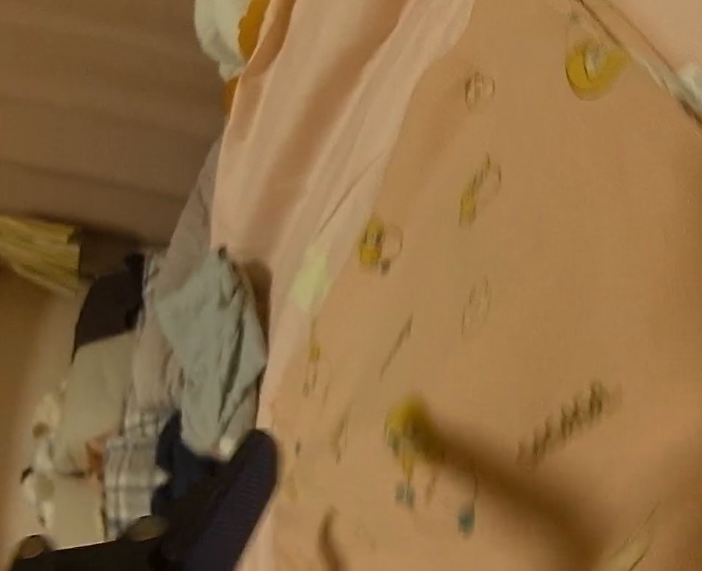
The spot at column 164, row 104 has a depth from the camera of 1193 mm.
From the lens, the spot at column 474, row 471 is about 117 mm away.
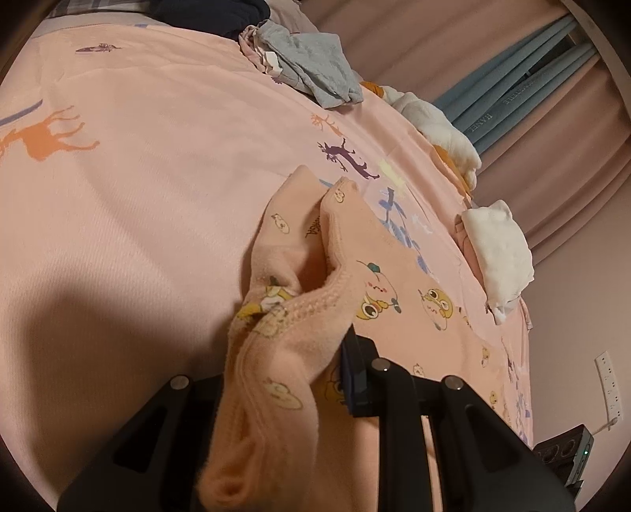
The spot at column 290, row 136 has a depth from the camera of 222 mm.
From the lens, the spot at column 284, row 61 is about 325 mm away.
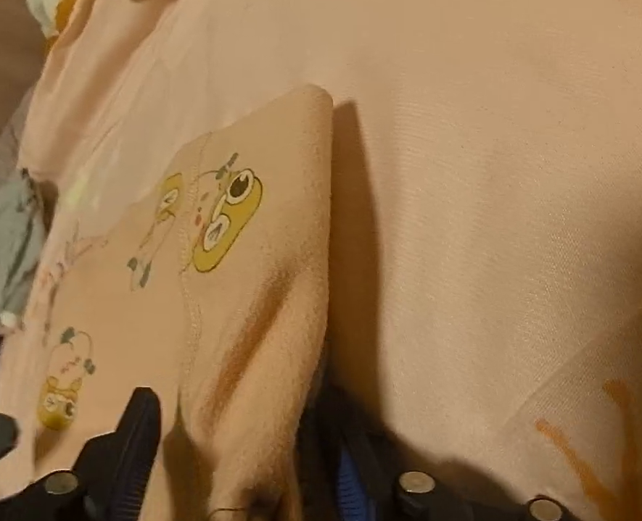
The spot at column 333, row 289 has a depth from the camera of 124 mm.
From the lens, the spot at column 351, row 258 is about 123 mm away.
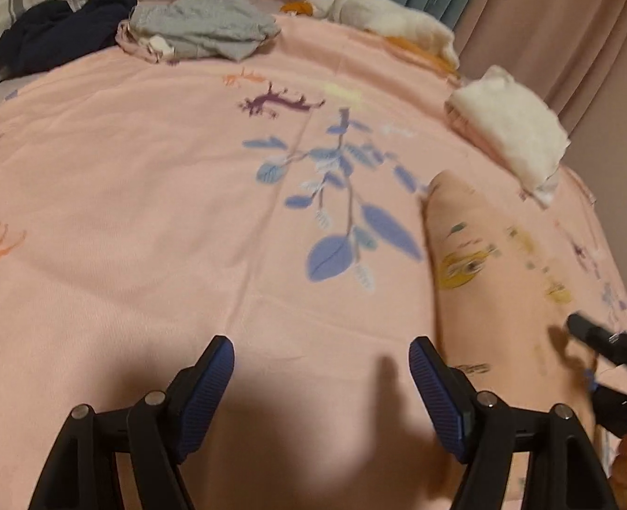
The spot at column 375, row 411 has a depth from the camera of 113 mm.
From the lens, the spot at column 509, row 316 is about 134 mm away.
